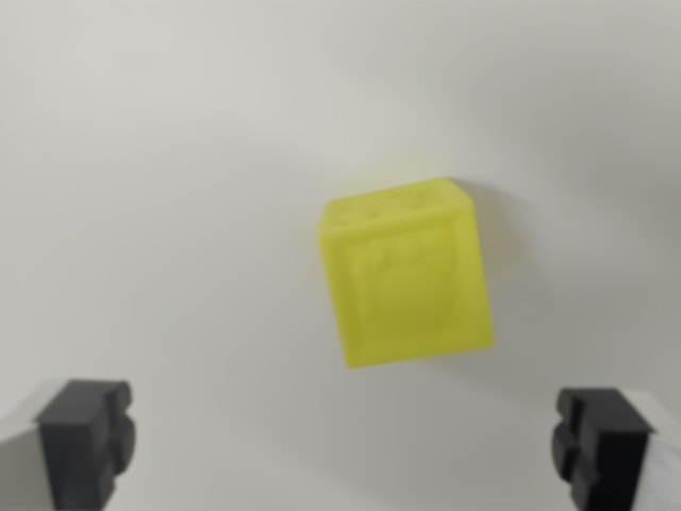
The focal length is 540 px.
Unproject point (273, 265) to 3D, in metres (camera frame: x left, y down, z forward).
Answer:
(0.034, 0.004, 0.242)

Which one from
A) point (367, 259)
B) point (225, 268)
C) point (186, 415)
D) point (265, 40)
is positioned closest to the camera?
point (367, 259)

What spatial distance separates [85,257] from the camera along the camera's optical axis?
0.242 m

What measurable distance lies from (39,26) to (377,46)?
134 mm

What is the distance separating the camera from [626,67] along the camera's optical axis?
217 millimetres

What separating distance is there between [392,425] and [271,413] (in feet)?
0.194

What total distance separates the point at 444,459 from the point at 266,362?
0.332 ft

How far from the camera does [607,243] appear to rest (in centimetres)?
23.8

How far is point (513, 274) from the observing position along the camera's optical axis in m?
0.242

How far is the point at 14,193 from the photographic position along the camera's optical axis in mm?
234

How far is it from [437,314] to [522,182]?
0.076 m

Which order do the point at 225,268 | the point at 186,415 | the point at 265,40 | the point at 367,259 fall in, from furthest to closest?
the point at 186,415 → the point at 225,268 → the point at 265,40 → the point at 367,259

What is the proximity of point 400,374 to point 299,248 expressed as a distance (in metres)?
0.078

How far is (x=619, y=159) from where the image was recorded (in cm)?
22.7

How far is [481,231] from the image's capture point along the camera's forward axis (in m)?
0.237

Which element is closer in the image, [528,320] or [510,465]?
[528,320]

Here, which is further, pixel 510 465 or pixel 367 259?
pixel 510 465

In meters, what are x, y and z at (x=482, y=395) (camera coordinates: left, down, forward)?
(-0.064, 0.066, 0.260)

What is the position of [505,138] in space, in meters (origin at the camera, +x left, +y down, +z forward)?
(-0.065, -0.049, 0.225)

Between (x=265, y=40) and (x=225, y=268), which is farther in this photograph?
(x=225, y=268)

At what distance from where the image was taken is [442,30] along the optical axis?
0.702 ft

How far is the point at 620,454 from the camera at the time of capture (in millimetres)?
91

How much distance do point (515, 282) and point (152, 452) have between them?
195 millimetres
